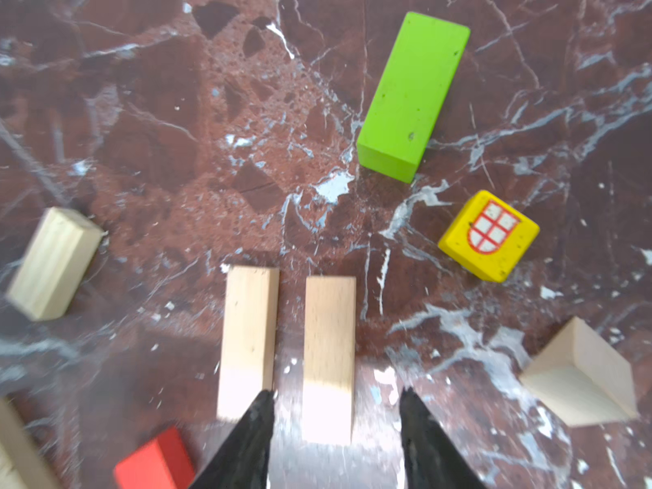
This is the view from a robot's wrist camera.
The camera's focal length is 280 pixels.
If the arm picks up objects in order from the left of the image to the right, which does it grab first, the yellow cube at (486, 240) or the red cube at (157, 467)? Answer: The red cube.
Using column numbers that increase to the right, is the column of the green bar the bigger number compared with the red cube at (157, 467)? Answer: Yes.
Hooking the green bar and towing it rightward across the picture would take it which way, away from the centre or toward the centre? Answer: Away from the centre.
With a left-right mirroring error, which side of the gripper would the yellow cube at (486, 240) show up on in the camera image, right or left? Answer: Left.
